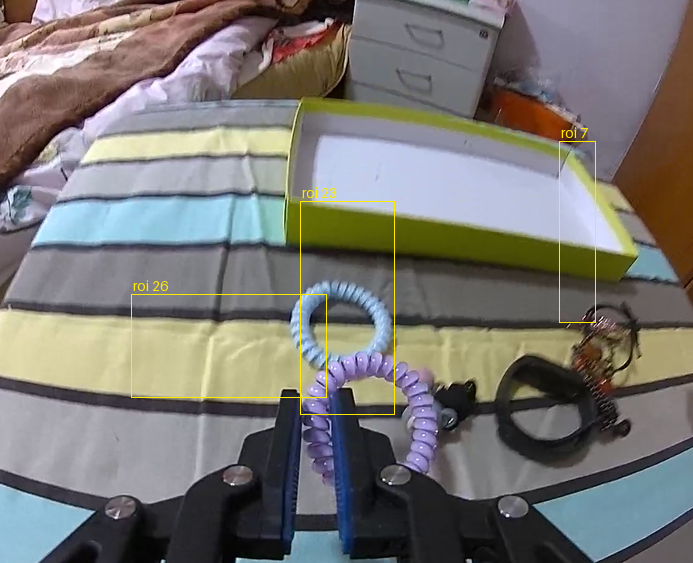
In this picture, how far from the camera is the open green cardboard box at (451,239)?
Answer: 9.0 inches
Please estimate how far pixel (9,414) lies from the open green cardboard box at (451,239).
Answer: 10.7 inches
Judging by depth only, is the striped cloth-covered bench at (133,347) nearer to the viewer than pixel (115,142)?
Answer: yes
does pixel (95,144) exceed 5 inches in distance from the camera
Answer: yes
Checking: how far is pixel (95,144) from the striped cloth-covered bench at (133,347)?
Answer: 9.4 inches
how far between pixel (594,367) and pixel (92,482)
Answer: 11.0 inches
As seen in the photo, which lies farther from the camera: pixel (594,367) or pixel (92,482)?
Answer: pixel (594,367)
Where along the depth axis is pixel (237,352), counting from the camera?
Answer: 7.1 inches
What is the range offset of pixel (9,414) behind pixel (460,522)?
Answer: 2.7 inches
